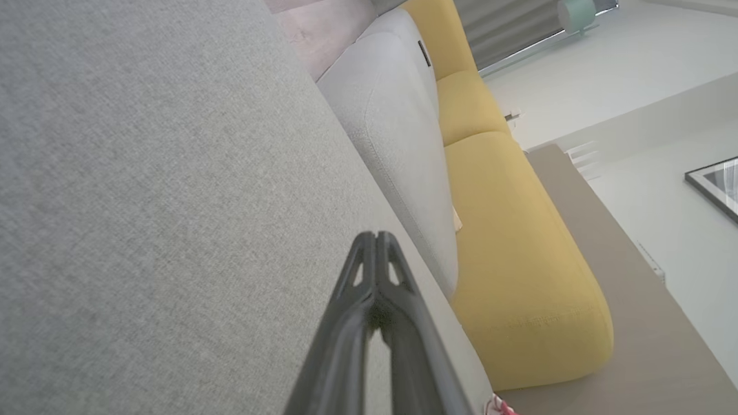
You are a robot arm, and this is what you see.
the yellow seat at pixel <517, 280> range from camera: 35.0 in
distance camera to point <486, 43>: 134.0 in
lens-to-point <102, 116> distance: 5.8 in
